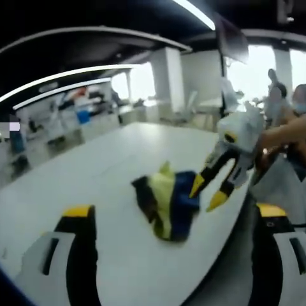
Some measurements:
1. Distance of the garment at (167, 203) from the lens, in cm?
33.3 centimeters
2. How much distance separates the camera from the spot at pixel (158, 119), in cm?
359.5 centimeters
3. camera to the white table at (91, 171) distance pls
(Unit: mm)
627 millimeters
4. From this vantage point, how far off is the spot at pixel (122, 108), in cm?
342.2 centimeters
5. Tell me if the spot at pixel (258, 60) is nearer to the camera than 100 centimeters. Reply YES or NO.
NO
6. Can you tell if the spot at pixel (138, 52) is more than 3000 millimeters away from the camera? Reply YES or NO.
YES
